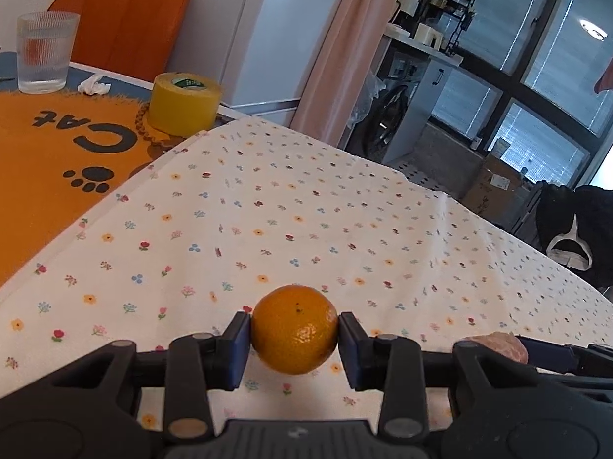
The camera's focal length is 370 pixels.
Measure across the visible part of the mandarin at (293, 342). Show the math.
Real span ≈ 3.7 cm
Endpoints: (293, 375), (295, 284)
Span in the image = √((295 − 293)² + (375 − 284)²) = 91 px
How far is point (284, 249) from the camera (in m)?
0.28
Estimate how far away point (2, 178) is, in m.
0.23
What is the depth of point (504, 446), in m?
0.05
